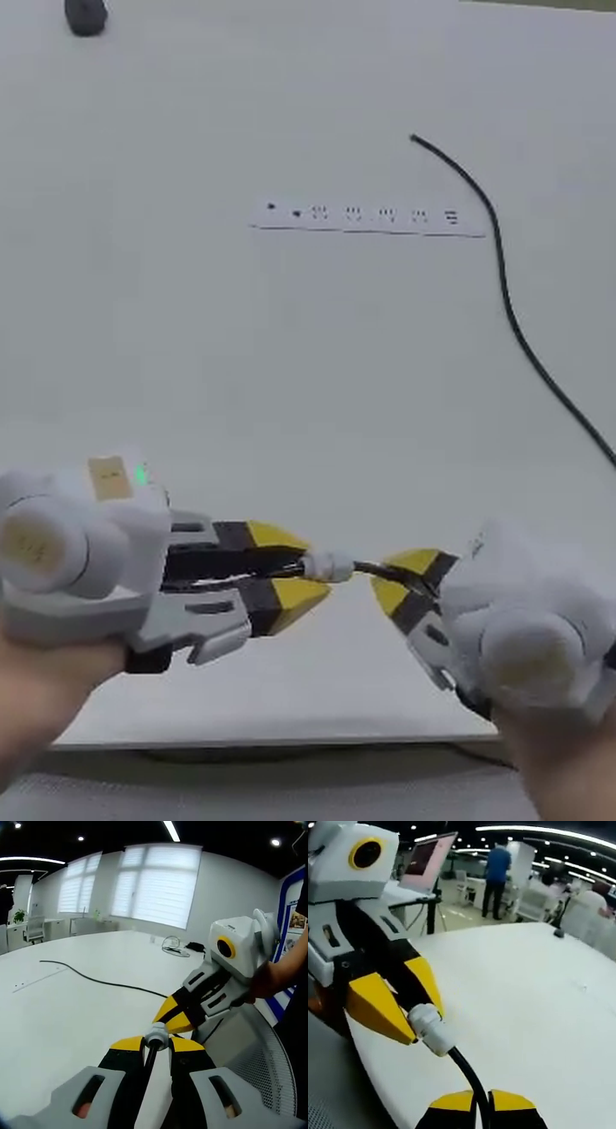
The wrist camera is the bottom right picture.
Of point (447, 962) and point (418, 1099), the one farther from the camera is point (447, 962).
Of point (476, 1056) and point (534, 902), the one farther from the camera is point (534, 902).
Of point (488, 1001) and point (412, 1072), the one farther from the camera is point (488, 1001).
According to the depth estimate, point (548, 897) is 226cm from the camera.
